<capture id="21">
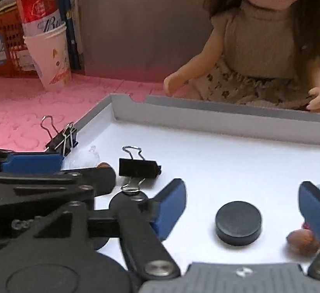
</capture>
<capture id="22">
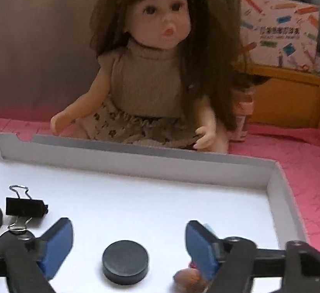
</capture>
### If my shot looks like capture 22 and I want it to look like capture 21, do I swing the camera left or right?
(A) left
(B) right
A

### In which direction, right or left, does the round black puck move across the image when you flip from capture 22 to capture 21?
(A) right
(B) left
A

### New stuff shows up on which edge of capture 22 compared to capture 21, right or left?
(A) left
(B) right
B

